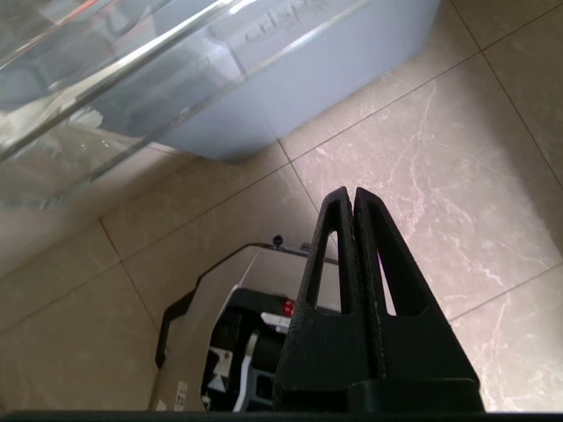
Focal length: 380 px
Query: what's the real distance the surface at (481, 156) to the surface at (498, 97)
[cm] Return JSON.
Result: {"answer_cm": 16.3}
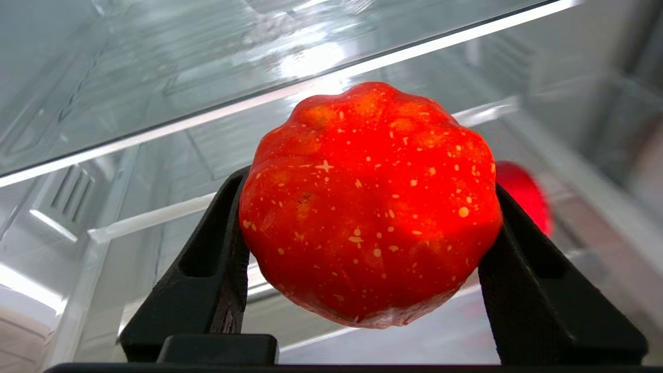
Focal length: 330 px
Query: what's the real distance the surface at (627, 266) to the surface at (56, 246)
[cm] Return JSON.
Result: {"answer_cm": 48.4}
